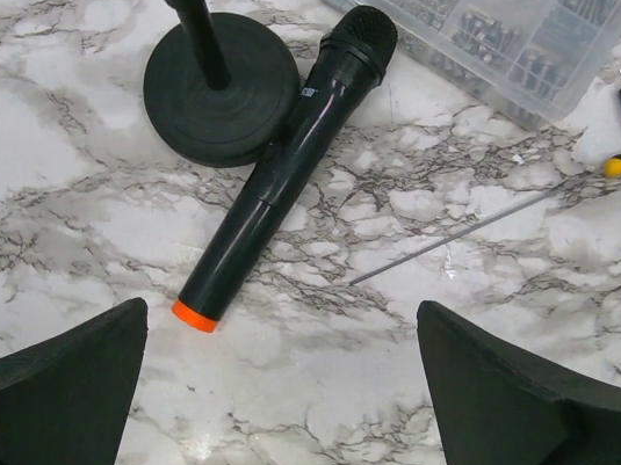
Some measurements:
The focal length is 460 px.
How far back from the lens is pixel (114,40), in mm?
Estimated at 342 millimeters.
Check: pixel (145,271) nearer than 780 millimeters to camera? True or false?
true
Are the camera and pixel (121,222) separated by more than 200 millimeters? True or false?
true
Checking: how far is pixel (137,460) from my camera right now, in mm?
About 305 millimeters from the camera.
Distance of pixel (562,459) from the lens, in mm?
It's 67 millimeters away.
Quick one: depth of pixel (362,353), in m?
Around 0.318 meters.
